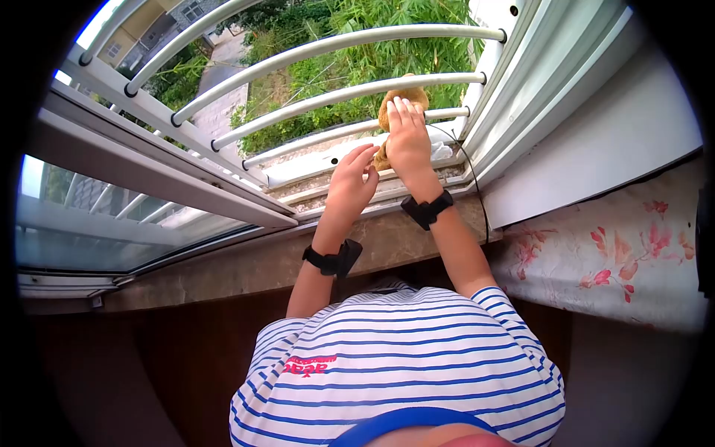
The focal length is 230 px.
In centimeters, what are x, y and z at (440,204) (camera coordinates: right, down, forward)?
(12.0, -5.6, 34.7)

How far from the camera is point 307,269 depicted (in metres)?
0.36

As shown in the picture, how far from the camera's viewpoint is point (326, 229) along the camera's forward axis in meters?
0.35

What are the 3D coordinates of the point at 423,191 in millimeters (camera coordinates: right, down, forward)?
(92, -76, 348)

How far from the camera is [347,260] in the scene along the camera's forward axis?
40.6cm

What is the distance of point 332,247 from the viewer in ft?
1.18

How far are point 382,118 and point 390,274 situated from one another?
2.661 ft

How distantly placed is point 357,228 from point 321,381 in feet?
1.12

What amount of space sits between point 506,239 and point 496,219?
0.496 feet

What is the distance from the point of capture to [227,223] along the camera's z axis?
0.46 m

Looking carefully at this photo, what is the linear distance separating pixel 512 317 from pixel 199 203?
1.465 ft

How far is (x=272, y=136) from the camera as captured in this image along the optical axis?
16.662 ft

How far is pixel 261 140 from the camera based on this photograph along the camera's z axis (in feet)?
16.93

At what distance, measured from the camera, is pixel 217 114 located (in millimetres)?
5720

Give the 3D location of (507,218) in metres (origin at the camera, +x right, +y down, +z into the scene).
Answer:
(0.285, -0.041, 0.393)

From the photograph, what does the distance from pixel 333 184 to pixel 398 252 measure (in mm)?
205

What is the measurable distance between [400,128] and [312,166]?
9.45 inches

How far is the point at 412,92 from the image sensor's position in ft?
1.25
